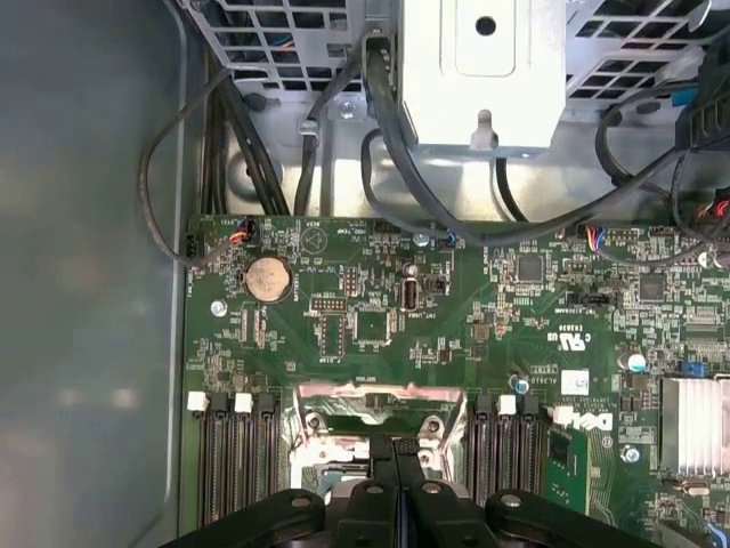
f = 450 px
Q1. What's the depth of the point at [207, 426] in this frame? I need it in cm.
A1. approximately 20.7cm

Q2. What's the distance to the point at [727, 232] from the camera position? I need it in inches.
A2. approximately 8.1in

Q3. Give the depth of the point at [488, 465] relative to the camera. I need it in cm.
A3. approximately 20.8cm

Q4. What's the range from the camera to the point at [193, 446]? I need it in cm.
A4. approximately 21.0cm

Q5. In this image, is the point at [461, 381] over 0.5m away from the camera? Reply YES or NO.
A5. NO

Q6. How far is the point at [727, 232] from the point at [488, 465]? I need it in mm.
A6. approximately 153mm

